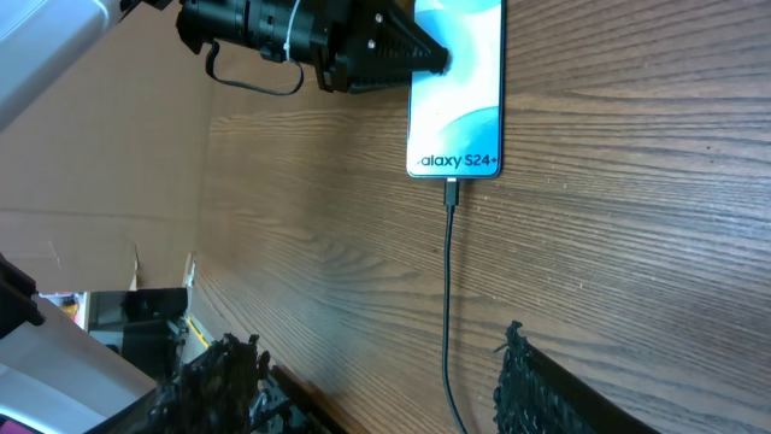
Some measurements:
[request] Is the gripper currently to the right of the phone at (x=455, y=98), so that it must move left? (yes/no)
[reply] no
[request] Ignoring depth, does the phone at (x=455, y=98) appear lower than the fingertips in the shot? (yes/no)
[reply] no
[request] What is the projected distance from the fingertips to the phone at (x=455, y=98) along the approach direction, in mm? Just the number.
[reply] 270
